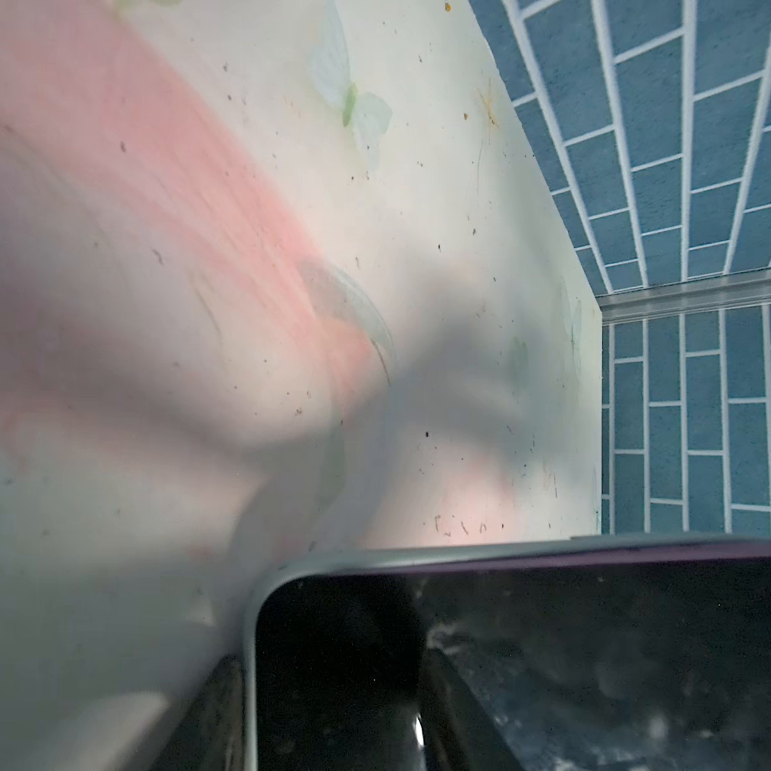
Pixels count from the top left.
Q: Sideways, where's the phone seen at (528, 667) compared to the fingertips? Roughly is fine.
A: Best guess: 0.04 meters to the right.
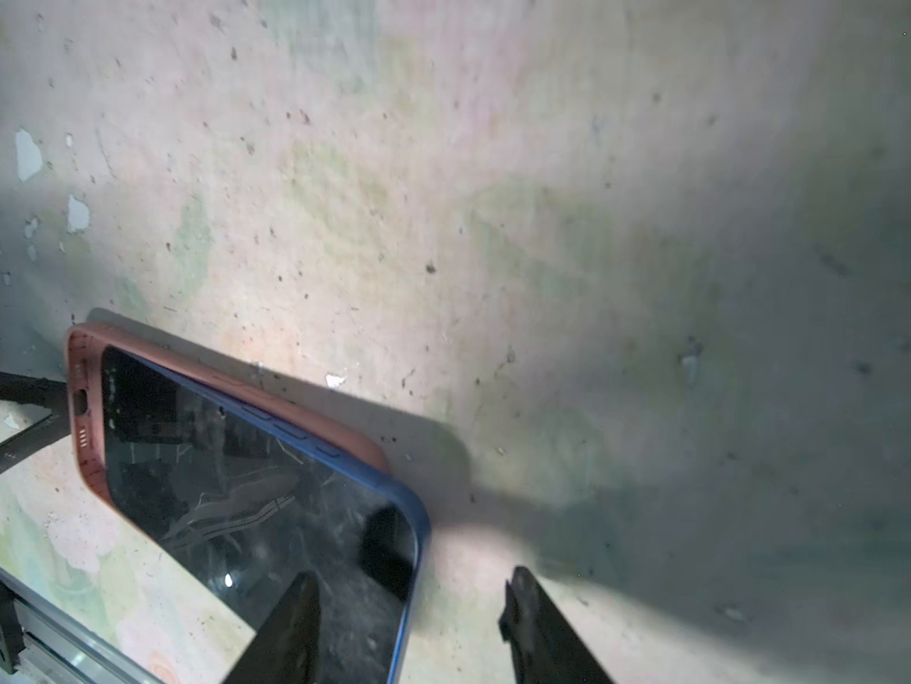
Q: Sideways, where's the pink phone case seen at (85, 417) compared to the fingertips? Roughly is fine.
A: Best guess: 0.14 meters to the left.
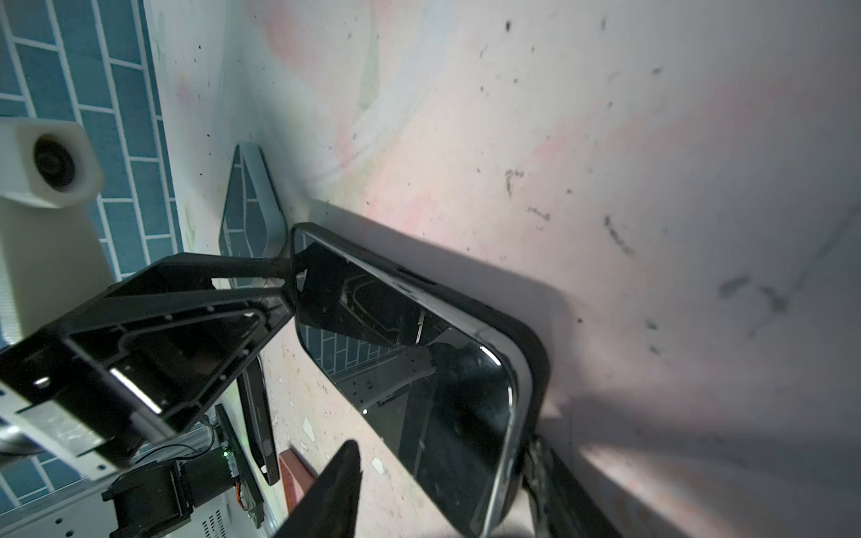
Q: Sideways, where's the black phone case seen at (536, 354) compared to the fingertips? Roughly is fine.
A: Best guess: 0.03 meters to the right.
